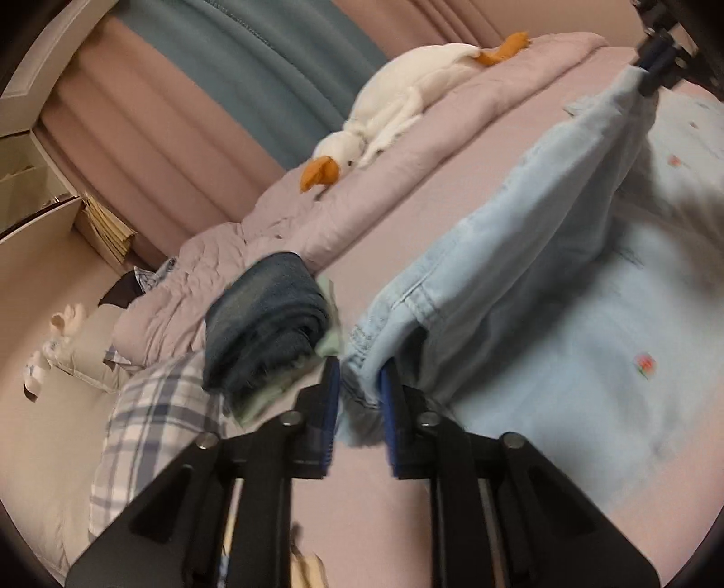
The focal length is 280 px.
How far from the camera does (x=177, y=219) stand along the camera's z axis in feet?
3.684

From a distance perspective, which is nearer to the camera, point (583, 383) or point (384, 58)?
point (583, 383)

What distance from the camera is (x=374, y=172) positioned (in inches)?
21.67

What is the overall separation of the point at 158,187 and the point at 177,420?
1235mm

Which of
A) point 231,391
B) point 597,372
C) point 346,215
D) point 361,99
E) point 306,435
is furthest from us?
point 361,99

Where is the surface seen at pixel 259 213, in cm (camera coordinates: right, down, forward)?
(-40.8, -33.1, 101.2)

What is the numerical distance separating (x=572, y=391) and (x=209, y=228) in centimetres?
144.9

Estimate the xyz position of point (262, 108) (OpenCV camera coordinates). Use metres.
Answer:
(-0.469, -0.875, 1.016)

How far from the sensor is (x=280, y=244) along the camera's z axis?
23.52 inches

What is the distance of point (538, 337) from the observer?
0.500 ft

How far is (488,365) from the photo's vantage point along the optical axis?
0.154m

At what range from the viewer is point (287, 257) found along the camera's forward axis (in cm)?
44.6

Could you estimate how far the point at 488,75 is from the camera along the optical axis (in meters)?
0.547

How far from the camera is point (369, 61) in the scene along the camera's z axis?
40.62 inches

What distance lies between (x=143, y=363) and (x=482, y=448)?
2.547 feet

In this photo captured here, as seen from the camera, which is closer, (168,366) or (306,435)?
(306,435)

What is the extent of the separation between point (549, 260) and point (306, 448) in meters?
0.178

